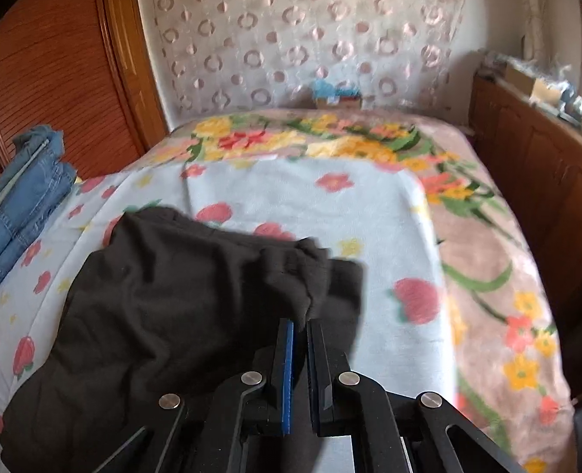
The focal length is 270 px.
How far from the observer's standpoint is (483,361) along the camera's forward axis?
1.160 ft

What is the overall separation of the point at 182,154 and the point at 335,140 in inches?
24.85

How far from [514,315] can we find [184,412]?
0.579 meters

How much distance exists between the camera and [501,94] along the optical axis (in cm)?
124.2

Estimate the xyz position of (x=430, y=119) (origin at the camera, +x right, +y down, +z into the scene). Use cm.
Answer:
(74.8, -66.1, 132.7)

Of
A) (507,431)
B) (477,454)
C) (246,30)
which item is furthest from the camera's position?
(246,30)

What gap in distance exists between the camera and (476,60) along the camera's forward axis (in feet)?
4.760

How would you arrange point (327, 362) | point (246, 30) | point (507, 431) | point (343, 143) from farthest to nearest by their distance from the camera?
point (246, 30)
point (343, 143)
point (507, 431)
point (327, 362)

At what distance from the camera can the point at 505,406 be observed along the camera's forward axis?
0.287m

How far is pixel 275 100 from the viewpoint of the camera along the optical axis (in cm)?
201.2

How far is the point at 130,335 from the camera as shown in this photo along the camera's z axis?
153mm

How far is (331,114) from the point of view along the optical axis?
53.73 inches

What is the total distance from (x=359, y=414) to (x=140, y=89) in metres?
2.483

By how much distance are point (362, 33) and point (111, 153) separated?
1.752 metres

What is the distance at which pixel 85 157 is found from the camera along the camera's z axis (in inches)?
37.07

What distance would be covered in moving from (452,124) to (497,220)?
1.590 meters

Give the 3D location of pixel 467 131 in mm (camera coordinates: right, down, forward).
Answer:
(1232, -789, 1636)

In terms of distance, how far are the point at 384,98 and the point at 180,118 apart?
1.680 metres

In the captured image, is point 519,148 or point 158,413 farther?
point 519,148

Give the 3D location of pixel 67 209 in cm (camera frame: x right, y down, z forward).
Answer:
(-35.6, -5.6, 34.8)

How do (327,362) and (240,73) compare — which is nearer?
(327,362)

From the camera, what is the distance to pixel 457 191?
747mm
